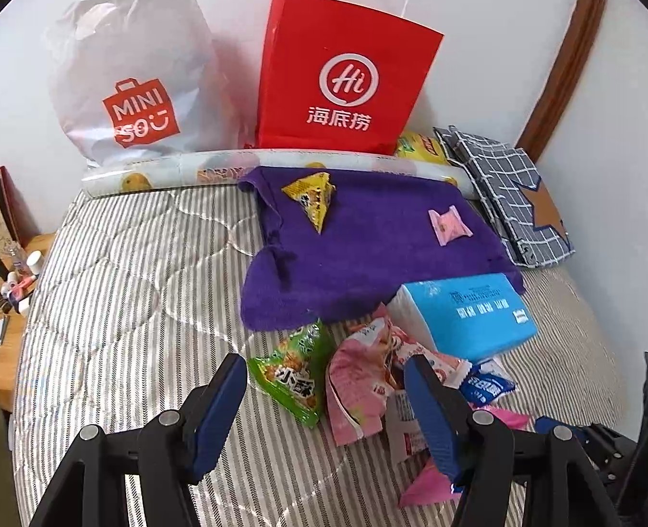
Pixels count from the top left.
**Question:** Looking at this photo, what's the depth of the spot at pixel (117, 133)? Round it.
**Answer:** About 29 centimetres.

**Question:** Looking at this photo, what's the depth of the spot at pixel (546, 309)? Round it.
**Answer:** About 37 centimetres.

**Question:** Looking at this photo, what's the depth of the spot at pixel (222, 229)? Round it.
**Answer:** About 33 centimetres.

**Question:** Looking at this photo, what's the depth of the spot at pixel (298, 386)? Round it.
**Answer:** About 21 centimetres.

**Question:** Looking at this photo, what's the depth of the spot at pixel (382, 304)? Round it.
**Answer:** About 28 centimetres.

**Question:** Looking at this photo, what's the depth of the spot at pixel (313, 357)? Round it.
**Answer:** About 20 centimetres.

